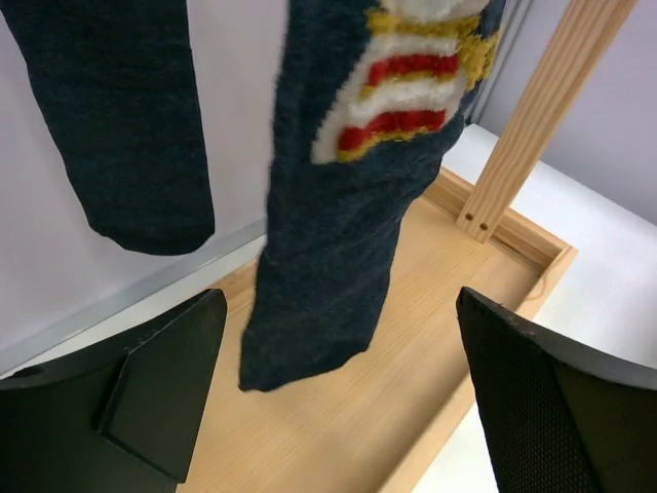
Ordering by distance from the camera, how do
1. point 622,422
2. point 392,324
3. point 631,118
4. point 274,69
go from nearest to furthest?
point 622,422 → point 274,69 → point 392,324 → point 631,118

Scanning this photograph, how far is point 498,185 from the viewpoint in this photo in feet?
1.556

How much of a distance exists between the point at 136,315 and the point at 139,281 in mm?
43

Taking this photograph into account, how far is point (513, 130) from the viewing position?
432mm

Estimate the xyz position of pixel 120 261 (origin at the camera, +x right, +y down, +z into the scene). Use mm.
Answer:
(-215, 14, 402)

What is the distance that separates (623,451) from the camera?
61mm

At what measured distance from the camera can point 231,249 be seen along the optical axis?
1.621 ft

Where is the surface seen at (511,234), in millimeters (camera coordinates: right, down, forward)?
(227, -16, 510)

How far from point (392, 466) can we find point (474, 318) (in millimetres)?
254

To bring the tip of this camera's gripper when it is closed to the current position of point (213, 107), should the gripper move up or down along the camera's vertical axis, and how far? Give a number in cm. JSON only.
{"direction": "up", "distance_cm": 14.9}

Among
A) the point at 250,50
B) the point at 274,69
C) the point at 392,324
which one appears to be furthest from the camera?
the point at 392,324

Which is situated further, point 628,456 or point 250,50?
point 250,50

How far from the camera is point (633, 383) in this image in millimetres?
64

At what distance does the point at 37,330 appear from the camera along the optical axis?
0.380 m

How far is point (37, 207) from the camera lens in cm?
31.2

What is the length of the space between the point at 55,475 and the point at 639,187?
0.821 metres

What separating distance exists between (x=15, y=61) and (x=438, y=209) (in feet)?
1.542

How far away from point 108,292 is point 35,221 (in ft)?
0.391

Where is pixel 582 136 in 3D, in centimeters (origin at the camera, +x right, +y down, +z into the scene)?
(42.9, -19.1, 68.4)

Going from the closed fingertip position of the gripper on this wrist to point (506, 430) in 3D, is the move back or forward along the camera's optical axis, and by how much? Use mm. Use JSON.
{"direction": "back", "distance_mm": 45}

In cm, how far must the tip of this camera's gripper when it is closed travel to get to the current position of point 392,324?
28.8

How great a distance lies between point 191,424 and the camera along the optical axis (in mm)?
118

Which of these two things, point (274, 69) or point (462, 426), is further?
point (274, 69)

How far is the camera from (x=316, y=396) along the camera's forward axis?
360 millimetres

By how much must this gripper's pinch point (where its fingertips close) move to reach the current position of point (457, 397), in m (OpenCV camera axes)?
(0.101, 0.105, 0.180)

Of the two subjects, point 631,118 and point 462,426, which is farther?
point 631,118

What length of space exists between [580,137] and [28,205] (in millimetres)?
781
